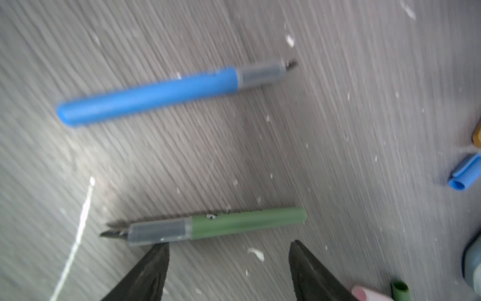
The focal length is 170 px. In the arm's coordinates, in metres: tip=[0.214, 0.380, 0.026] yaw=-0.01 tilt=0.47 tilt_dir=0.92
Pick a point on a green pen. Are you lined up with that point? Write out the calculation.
Green pen: pixel (234, 224)
Going straight down, the gripper lands at: (223, 237)
Offset right in the picture ~ 0.007 m
Offset up in the picture ~ 0.007 m
Picture right, in the arm's axes = (cos(yaw), sin(yaw)) = (cos(-0.01), sin(-0.01)) = (1.000, -0.010)
Picture up, in the arm's axes = (-sin(yaw), cos(yaw)) = (0.010, 1.000)
Move = offset right * picture right + offset up * picture up = 0.007 * (1.000, -0.010) + 0.007 * (0.010, 1.000) = (0.007, 0.007) m
Goal = tip + move = (0.214, 0.380) + (0.007, 0.007) = (0.221, 0.387) m
Distance to move = sqrt(0.007**2 + 0.007**2) = 0.010 m
Lined up (within 0.02 m)? 0.010 < 0.02, so yes
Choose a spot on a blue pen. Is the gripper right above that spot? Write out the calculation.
Blue pen: pixel (156, 93)
Going straight down, the gripper lands at: (223, 237)
Offset right in the picture ~ -0.034 m
Offset up in the picture ~ 0.078 m
Picture right, in the arm's axes = (cos(yaw), sin(yaw)) = (cos(-0.01), sin(-0.01)) = (1.000, -0.010)
Picture up, in the arm's axes = (-sin(yaw), cos(yaw)) = (0.010, 1.000)
Move = offset right * picture right + offset up * picture up = -0.034 * (1.000, -0.010) + 0.078 * (0.010, 1.000) = (-0.033, 0.078) m
Goal = tip + move = (0.214, 0.380) + (-0.033, 0.078) = (0.181, 0.458) m
Distance to move = sqrt((-0.033)**2 + 0.078**2) = 0.085 m
Lined up (within 0.02 m)? 0.085 >= 0.02, so no
